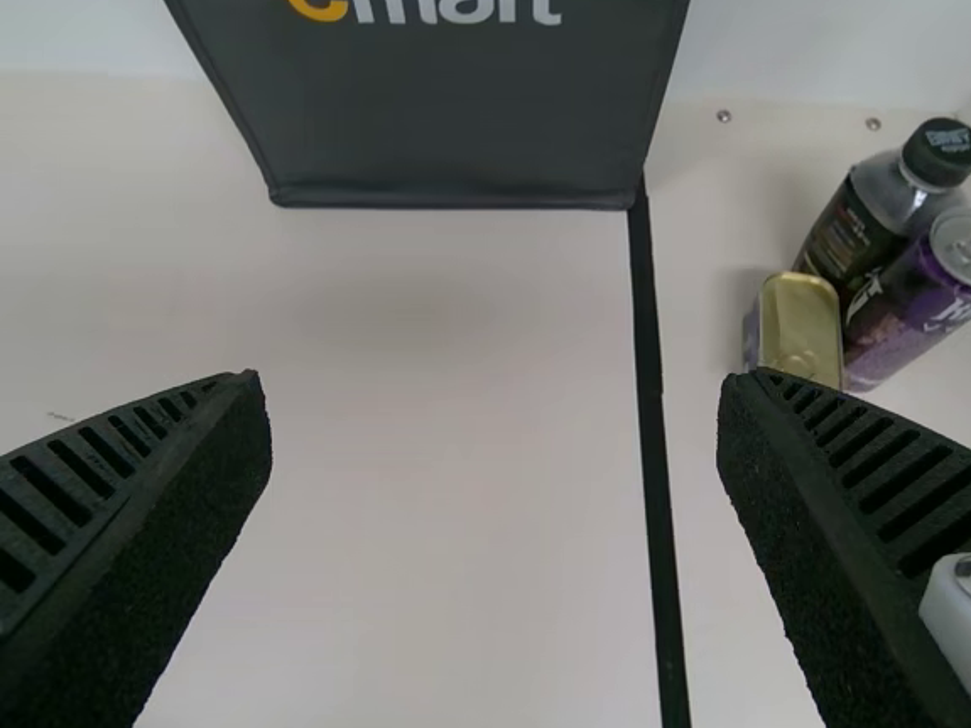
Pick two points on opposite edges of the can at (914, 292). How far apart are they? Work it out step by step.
True span ≈ 5.2 cm
Endpoints: (890, 265), (950, 331)
Span in pixels = √((950 − 890)² + (331 − 265)²) = 89 px
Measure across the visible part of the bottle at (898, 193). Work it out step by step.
True span ≈ 13.5 cm
Endpoints: (811, 272), (970, 129)
Span in pixels = √((970 − 811)² + (272 − 129)²) = 214 px
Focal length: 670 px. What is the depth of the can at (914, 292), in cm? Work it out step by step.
Distance from the camera = focal length × true span / span in pixels = 670 × 5.2 / 89 = 39.1 cm
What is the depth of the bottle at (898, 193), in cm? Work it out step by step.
Distance from the camera = focal length × true span / span in pixels = 670 × 13.5 / 214 = 42.3 cm
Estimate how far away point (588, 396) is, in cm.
47.8
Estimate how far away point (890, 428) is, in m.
0.09
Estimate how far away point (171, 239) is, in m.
0.52
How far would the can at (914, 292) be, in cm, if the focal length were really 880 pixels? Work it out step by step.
Distance from the camera = focal length × true span / span in pixels = 880 × 5.2 / 89 = 51.4 cm
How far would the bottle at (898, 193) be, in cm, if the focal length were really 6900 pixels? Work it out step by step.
Distance from the camera = focal length × true span / span in pixels = 6900 × 13.5 / 214 = 435.3 cm
